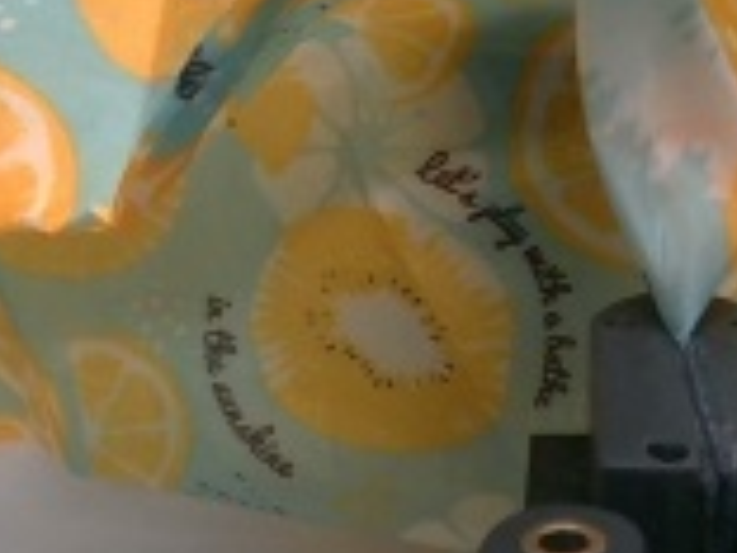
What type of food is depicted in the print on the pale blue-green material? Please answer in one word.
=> Fruit
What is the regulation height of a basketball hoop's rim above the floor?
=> Ten feet (about 3.05 metres)
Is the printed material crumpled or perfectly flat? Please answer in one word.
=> Crumpled
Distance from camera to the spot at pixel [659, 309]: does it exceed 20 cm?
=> No.
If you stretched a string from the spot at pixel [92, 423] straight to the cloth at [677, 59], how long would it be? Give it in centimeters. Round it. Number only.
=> 14
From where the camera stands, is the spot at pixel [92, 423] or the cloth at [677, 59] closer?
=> cloth at [677, 59]
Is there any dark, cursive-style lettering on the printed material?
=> Yes, there is.
